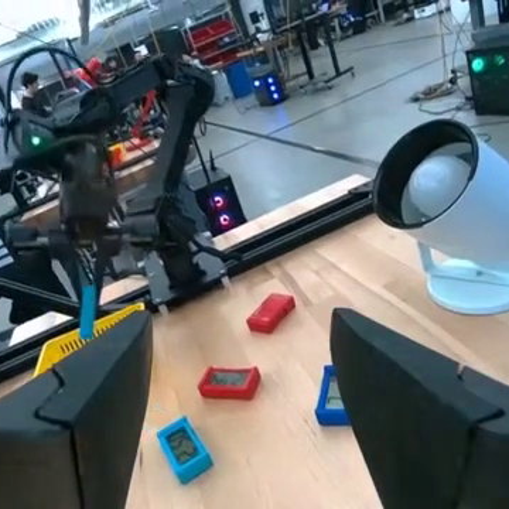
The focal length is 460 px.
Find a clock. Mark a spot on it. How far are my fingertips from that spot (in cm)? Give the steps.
Where the fingertips would meet: at (248, 330), depth ≈ 10.9 cm
Clock: at (184, 450), depth ≈ 43.5 cm
Ahead = object depth − fingertip depth = 43.5 − 10.9 = 32.6 cm
Right of the fingertips ≈ -2.9 cm
Down from the fingertips ≈ 17.0 cm
Distance = √(ahead² + right² + down²) = √(32.6² + (-2.9)² + 17.0²) = 36.9 cm
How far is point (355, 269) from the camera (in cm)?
62.3
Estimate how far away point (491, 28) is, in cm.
337.5
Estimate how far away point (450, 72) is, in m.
4.34
